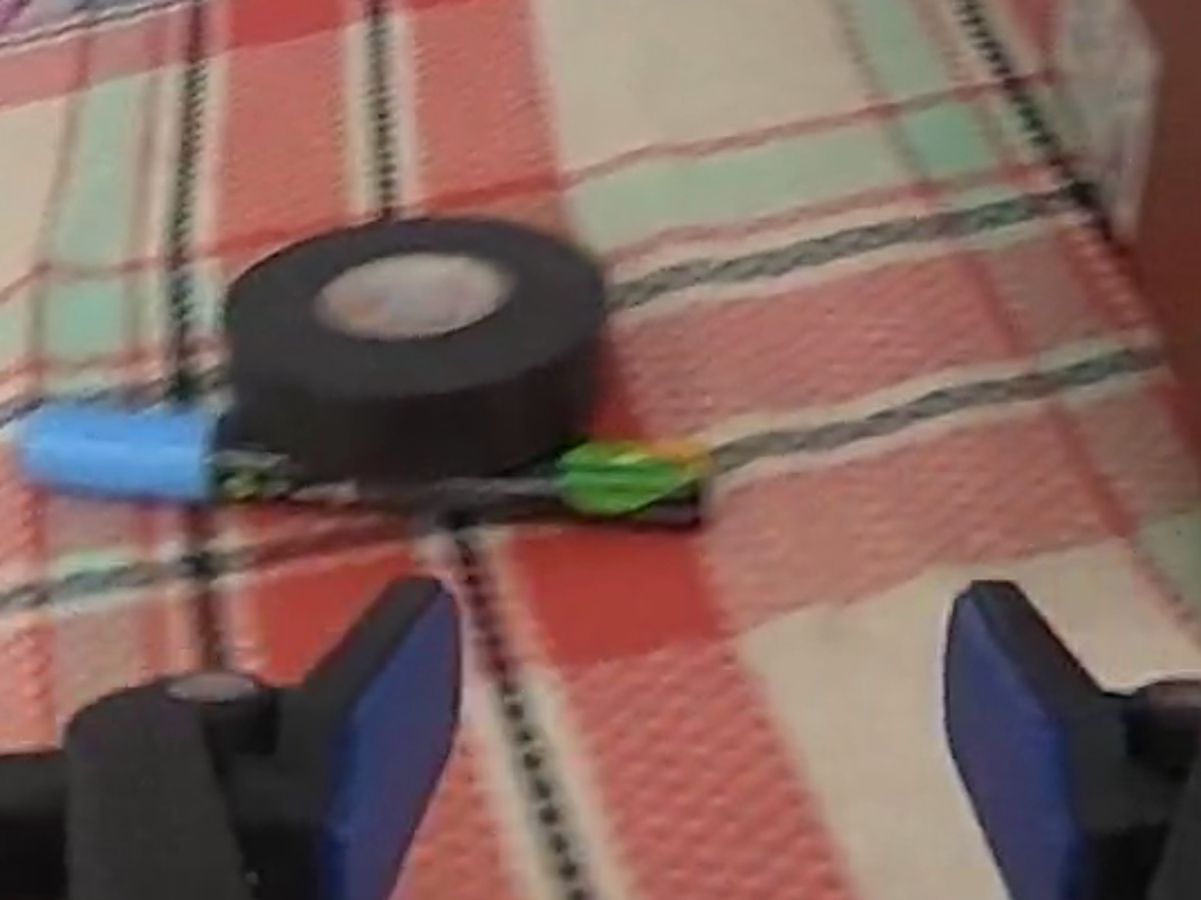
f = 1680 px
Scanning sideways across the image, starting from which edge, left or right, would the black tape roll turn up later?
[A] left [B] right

[B]

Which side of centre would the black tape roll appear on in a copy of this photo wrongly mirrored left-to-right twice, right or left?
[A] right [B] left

[B]

